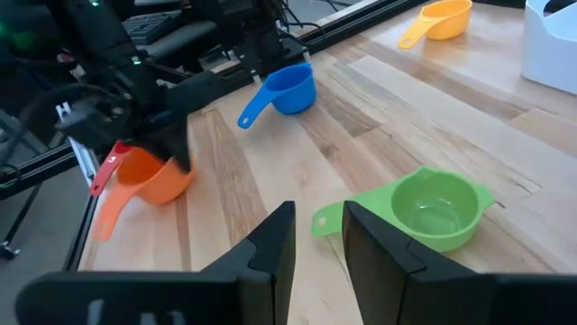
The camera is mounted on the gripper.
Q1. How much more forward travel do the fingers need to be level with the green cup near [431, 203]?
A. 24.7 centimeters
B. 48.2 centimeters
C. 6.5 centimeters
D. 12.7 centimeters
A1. D. 12.7 centimeters

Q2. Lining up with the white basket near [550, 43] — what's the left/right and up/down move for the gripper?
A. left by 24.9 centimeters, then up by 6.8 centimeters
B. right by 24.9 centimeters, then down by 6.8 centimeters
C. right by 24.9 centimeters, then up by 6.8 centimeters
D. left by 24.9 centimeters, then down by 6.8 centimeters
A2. C. right by 24.9 centimeters, then up by 6.8 centimeters

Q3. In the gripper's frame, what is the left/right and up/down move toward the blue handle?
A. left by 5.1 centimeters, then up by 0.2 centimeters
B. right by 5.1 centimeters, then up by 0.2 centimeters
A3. A. left by 5.1 centimeters, then up by 0.2 centimeters

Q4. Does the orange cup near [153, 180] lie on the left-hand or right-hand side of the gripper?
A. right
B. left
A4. B. left

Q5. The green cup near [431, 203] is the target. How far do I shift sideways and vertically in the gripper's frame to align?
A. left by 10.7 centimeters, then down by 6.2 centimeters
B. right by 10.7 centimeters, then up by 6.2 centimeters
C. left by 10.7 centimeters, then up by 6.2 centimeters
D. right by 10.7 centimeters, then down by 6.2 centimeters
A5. D. right by 10.7 centimeters, then down by 6.2 centimeters

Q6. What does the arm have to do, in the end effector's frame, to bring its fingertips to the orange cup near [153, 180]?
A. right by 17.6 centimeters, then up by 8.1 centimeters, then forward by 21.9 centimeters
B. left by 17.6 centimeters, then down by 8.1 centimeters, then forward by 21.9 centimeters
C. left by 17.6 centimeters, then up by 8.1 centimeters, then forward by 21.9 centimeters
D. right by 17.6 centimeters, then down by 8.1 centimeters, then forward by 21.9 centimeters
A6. B. left by 17.6 centimeters, then down by 8.1 centimeters, then forward by 21.9 centimeters

